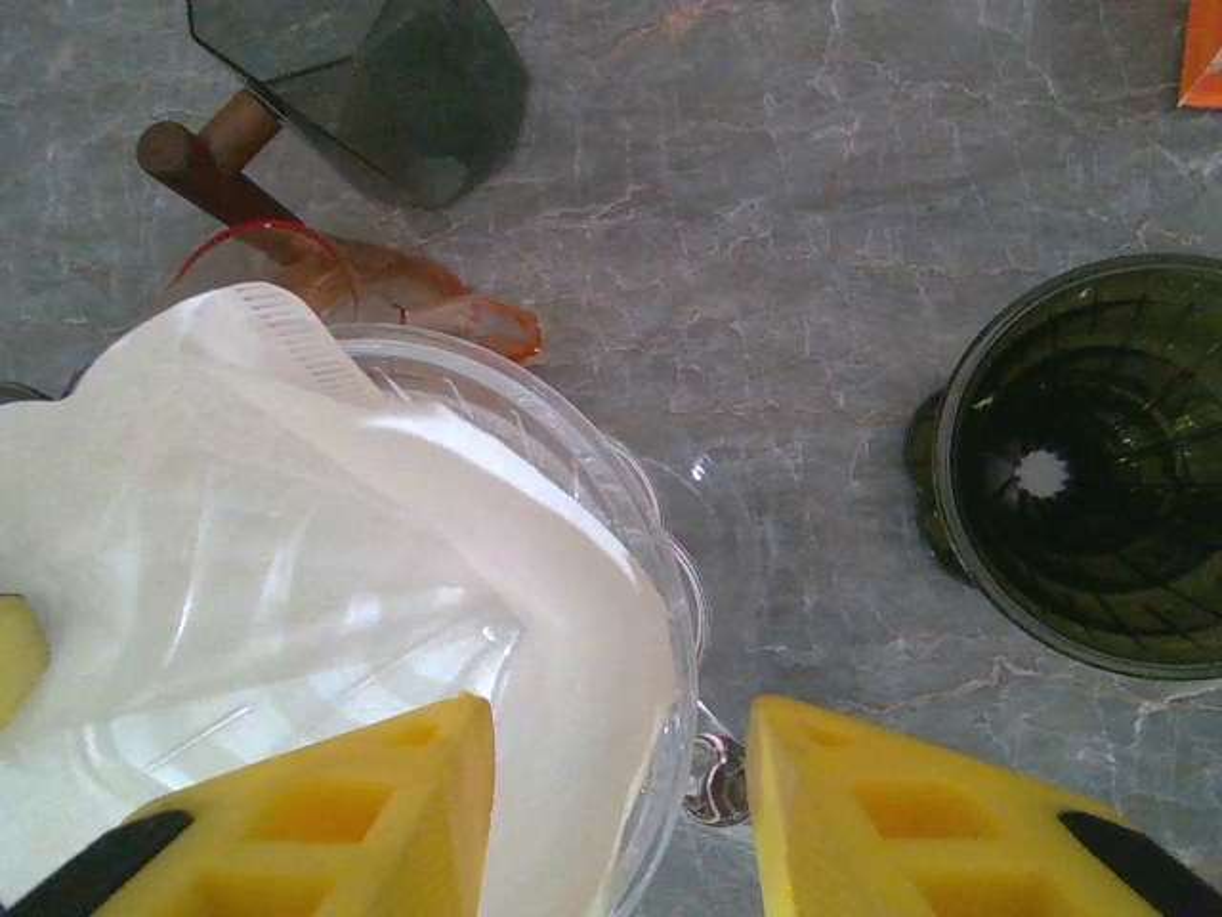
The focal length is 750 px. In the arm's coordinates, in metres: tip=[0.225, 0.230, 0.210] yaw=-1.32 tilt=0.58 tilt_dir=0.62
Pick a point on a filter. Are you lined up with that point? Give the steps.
Filter: pixel (287, 535)
Spot straight below the gripper: (739, 588)
Offset right in the image ≈ -0.063 m
Offset up in the image ≈ 0.023 m
Image right, in the arm's axes = (cos(yaw), sin(yaw)) = (cos(-1.32), sin(-1.32)) = (0.248, -0.969)
Image up, in the arm's axes = (-sin(yaw), cos(yaw)) = (0.969, 0.248)
Move = offset right · image right + offset up · image up = -0.063 · (0.248, -0.969) + 0.023 · (0.969, 0.248) = (0.007, 0.067) m
Target = tip + move = (0.225, 0.230) + (0.007, 0.067) = (0.232, 0.297) m
Length of the move = √(0.007² + 0.067²) = 0.067 m
Lined up (within 0.02 m)? 0.067 ≥ 0.02, so no
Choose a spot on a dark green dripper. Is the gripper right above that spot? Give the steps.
Dark green dripper: pixel (1089, 469)
Spot straight below the gripper: (739, 588)
Offset right in the image ≈ 0.121 m
Offset up in the image ≈ 0.043 m
Image right, in the arm's axes = (cos(yaw), sin(yaw)) = (cos(-1.32), sin(-1.32)) = (0.248, -0.969)
Image up, in the arm's axes = (-sin(yaw), cos(yaw)) = (0.969, 0.248)
Move = offset right · image right + offset up · image up = 0.121 · (0.248, -0.969) + 0.043 · (0.969, 0.248) = (0.072, -0.107) m
Target = tip + move = (0.225, 0.230) + (0.072, -0.107) = (0.297, 0.123) m
Length of the move = √(0.072² + (-0.107)²) = 0.129 m
Lined up (within 0.02 m)? 0.129 ≥ 0.02, so no
